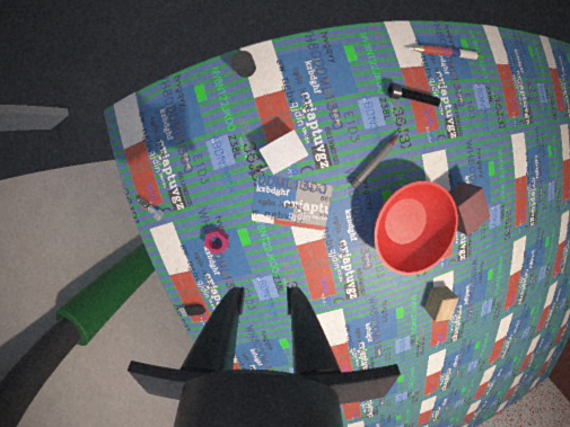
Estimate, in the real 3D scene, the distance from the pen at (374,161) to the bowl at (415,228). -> 4.1 inches or so.
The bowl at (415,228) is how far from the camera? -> Somewhere near 11.4 inches.
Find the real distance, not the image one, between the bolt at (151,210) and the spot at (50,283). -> Roughly 13.9 inches in a straight line.
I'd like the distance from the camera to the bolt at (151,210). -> 11.0 inches, roughly.
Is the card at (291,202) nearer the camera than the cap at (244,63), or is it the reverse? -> Closer: the cap
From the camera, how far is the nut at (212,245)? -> The camera is 11.6 inches from the nut at (212,245).
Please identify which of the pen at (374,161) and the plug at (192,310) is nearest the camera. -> I'd say the pen.
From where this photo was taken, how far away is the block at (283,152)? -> 9.6 inches.
